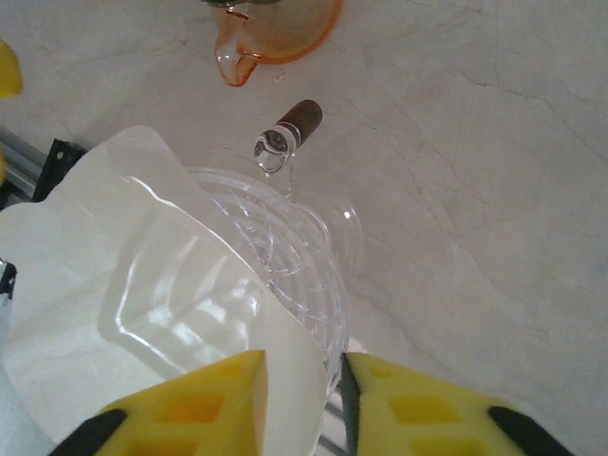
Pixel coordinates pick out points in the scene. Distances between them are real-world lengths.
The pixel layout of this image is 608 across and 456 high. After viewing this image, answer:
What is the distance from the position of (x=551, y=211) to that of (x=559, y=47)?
0.121 meters

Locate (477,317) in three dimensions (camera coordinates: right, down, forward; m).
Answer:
(0.141, 0.070, 0.295)

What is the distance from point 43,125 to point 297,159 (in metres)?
0.242

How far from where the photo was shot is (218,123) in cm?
31.7

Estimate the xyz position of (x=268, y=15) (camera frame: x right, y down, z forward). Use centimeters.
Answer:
(-2.5, -17.4, 30.2)

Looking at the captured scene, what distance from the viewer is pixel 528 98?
10.96 inches

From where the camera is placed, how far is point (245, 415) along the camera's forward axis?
2.60 inches

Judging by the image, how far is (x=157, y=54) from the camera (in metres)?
0.322

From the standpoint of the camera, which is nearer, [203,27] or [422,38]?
[422,38]

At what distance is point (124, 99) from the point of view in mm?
329

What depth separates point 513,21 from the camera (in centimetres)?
27.6

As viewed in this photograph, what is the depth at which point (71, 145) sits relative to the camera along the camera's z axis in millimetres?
321

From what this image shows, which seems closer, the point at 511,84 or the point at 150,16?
the point at 511,84

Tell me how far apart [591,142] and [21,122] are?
1.587 feet

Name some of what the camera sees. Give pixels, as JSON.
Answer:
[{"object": "white coffee filter", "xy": [143, 286]}]

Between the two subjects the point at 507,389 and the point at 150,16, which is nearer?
the point at 507,389

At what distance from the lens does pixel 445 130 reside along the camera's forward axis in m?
0.289

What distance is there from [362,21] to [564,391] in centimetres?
33.1
